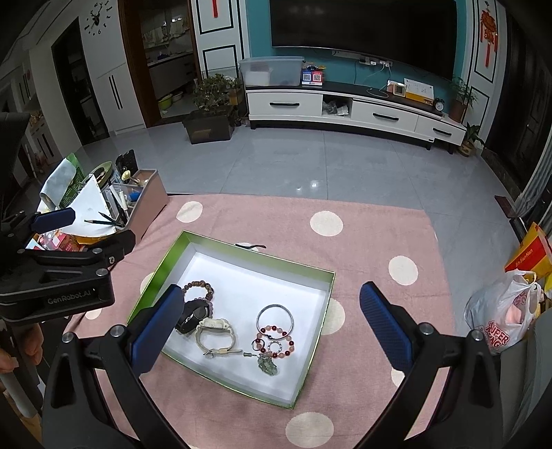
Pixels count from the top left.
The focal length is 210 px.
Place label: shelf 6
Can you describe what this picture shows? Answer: A gripper with blue-padded fingers is held over a table with a pink spotted cloth, where a shallow box holds watches and bracelets, with a living room and television behind.
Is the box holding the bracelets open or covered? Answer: Open
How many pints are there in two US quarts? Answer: There are four pints in two US quarts.
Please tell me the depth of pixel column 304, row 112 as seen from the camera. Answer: 152.5 centimetres
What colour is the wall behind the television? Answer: Teal
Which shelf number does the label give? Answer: Shelf 6
